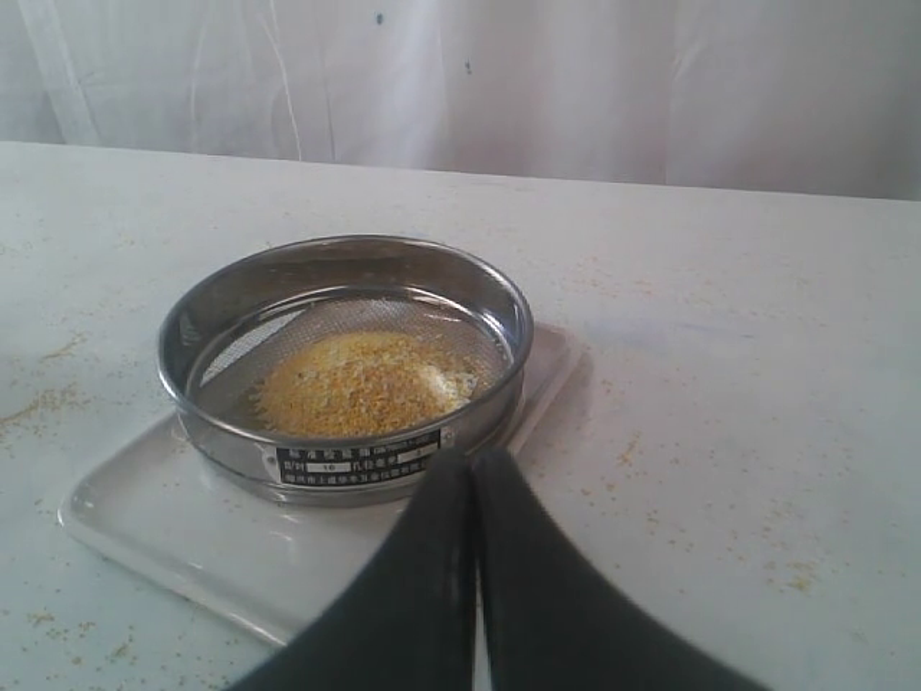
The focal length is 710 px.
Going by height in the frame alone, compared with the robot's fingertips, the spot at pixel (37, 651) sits lower.
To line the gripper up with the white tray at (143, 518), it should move 15.6 cm left and 14.5 cm down.
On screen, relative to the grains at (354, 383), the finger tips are lower.
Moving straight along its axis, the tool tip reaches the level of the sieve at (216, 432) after 19.3 cm.
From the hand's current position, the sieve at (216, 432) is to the left.
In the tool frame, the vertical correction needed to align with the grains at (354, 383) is 11.5 cm down.
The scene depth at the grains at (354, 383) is 43.1 cm.
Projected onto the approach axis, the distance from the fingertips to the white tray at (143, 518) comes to 20.0 cm.
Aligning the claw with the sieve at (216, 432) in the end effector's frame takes 11.2 cm left and 9.3 cm down.
